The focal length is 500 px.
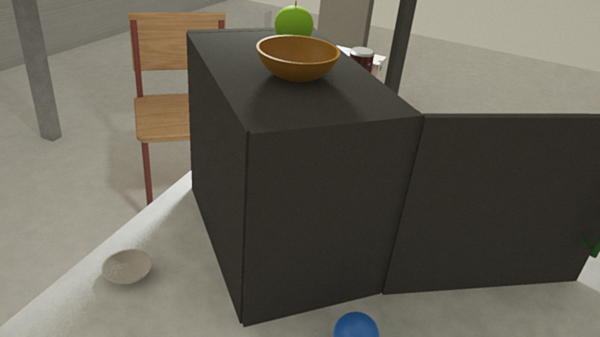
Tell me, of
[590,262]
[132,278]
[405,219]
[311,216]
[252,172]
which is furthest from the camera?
[590,262]

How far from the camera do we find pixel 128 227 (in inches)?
36.44

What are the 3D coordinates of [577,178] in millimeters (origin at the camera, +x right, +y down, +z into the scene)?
(423, 16, 766)

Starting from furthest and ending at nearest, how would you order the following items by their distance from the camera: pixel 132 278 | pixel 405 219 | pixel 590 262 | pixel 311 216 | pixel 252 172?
pixel 590 262 → pixel 132 278 → pixel 405 219 → pixel 311 216 → pixel 252 172

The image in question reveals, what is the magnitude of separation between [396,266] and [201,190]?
377mm

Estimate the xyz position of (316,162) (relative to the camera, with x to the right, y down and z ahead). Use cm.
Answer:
(2.1, -0.7, 63.8)

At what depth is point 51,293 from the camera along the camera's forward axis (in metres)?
0.779

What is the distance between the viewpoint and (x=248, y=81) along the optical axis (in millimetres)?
708

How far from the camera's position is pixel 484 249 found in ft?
2.678

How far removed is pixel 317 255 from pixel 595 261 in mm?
588

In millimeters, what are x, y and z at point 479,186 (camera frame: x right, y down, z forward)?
(265, 27, 740)

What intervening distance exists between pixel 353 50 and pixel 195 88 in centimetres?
37.1

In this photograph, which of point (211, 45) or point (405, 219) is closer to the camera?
point (405, 219)

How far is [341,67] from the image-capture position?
78.9 cm

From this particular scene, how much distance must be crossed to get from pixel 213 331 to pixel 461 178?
42.7 cm

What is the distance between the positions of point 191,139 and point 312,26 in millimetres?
316

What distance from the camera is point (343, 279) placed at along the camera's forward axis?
784mm

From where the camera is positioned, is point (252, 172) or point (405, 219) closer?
point (252, 172)

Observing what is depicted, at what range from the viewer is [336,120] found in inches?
24.77

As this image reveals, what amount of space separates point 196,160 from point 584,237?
691mm

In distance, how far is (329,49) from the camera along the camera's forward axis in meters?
0.754

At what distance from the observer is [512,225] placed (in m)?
0.797

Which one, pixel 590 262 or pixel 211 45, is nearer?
pixel 211 45
